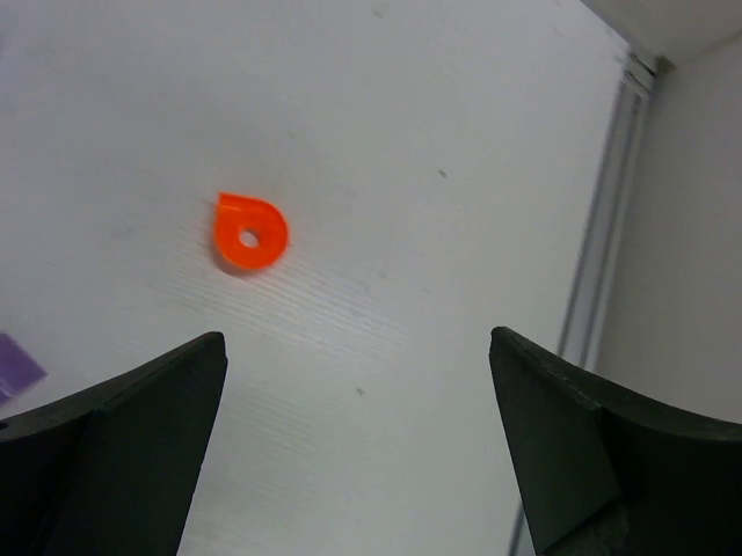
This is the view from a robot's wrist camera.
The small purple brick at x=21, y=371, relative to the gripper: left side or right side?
left

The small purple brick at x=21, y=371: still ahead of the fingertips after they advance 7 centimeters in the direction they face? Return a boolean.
false

